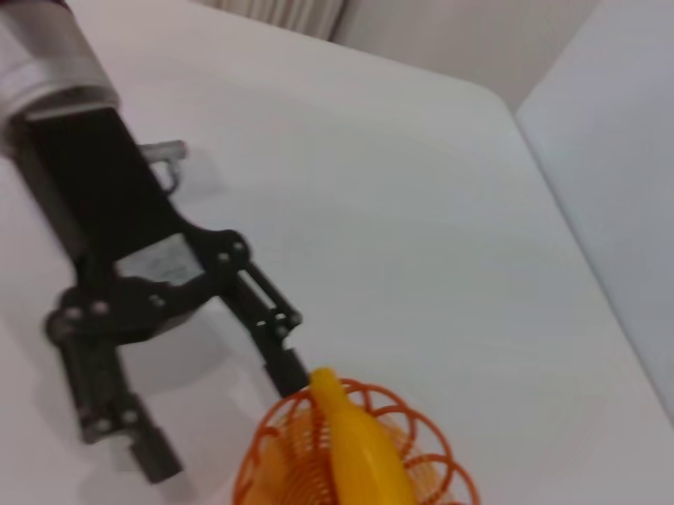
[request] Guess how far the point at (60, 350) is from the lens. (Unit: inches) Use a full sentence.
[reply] Measured from the camera, the point at (60, 350) is 8.4 in away.
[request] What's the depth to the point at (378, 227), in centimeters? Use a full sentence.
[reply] Measured from the camera, the point at (378, 227) is 47.8 cm away.
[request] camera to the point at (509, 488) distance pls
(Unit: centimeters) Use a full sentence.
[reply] In this image, the depth of the point at (509, 488) is roughly 37.3 cm.
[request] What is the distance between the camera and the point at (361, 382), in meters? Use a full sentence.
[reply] The point at (361, 382) appears at a camera distance of 0.381 m.
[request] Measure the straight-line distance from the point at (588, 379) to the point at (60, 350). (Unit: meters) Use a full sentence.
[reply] The distance of the point at (588, 379) from the point at (60, 350) is about 0.368 m.
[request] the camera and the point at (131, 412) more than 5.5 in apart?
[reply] yes
